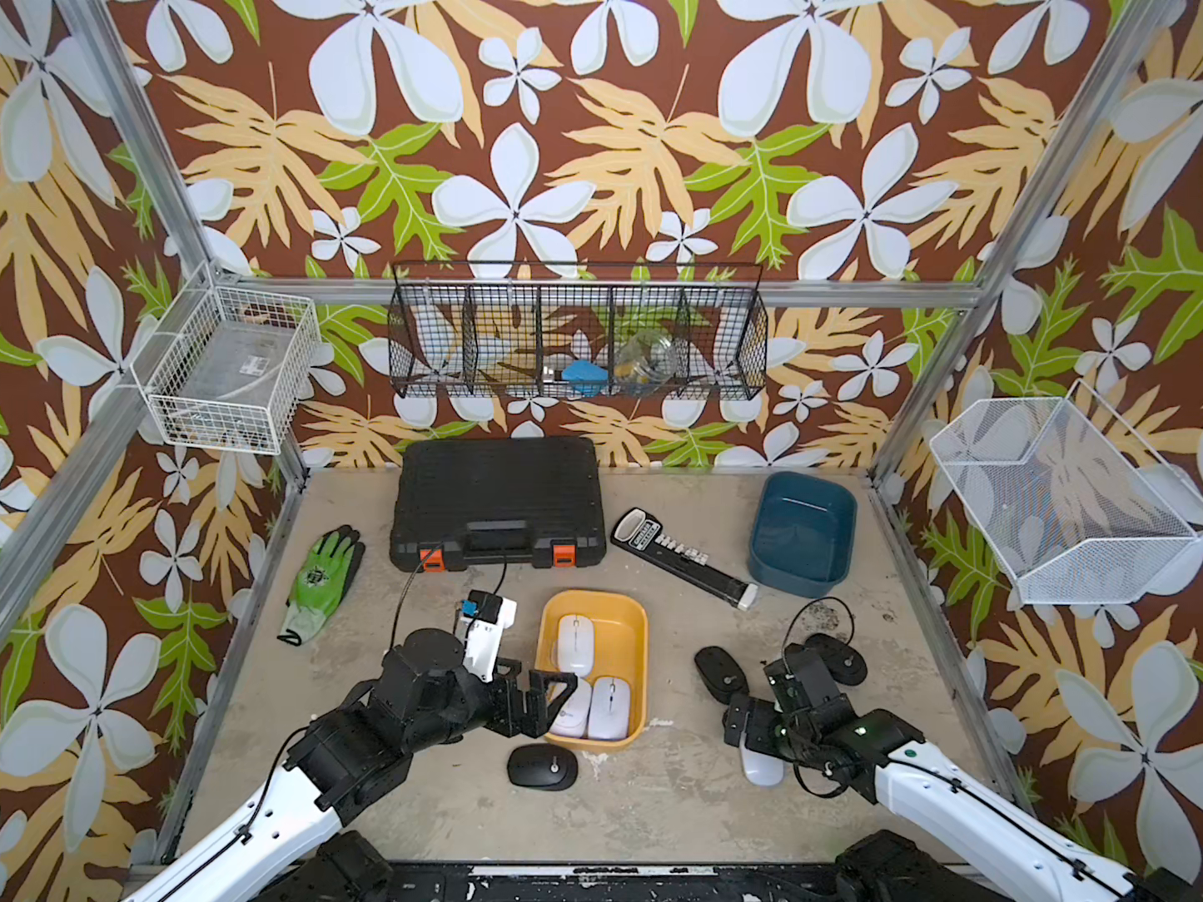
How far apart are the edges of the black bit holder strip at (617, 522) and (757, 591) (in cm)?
27.2
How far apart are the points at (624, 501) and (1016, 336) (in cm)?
65.8
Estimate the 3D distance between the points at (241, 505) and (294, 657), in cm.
29.7
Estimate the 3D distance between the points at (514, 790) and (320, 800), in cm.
40.2
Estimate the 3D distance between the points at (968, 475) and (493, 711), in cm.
88.8
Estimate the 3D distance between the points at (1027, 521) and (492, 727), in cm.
81.0
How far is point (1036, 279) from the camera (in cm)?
87.1
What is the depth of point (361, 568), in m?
1.075
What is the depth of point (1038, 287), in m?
0.867
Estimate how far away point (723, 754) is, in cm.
87.7
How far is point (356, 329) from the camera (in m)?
1.019
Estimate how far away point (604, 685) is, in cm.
91.9
